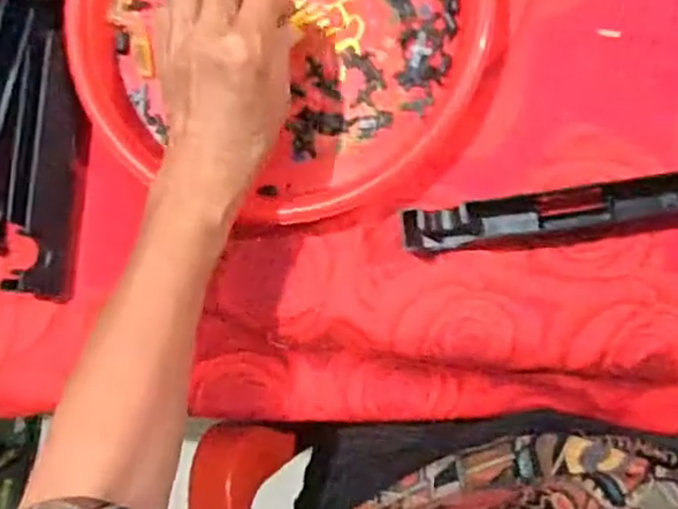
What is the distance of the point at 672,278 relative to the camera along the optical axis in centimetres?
39.8

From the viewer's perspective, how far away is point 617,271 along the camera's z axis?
0.408 m

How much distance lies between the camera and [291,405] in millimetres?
477

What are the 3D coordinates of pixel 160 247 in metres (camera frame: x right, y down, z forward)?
(-0.092, -0.003, 0.381)

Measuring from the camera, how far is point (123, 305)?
15.02 inches

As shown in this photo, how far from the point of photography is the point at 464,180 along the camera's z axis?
1.435 feet

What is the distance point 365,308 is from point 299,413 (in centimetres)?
9.1

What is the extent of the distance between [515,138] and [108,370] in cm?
26.6

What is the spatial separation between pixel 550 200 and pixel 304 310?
0.163m

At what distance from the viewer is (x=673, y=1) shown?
1.375ft

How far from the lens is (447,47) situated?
1.451 feet

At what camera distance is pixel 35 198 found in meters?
0.458

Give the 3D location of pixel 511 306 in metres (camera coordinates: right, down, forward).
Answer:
(0.104, 0.032, 0.424)

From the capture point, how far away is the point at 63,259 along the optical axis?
47.0cm

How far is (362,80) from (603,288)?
192mm

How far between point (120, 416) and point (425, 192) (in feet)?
0.706

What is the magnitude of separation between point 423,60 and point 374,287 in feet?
0.459

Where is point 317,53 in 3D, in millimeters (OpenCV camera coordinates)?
(-12, -123, 455)
